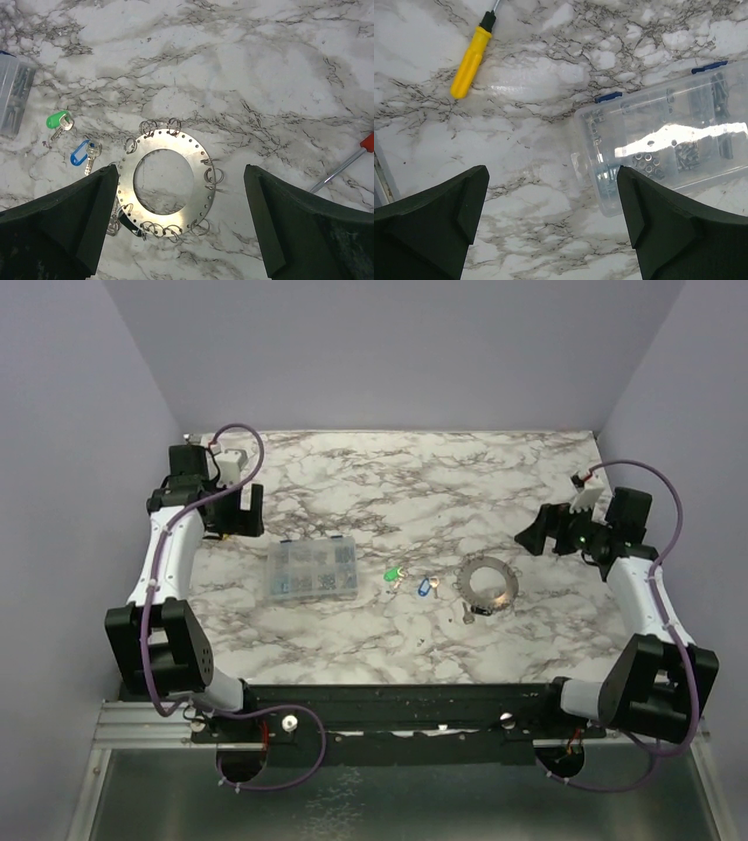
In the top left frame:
Is the target, the green-headed key at (57, 122), left or right of where the fingers are?
=> Left
How much approach distance remains between the fingertips and the green-headed key at (57, 122)? Roughly is fine.
=> About 0.19 m
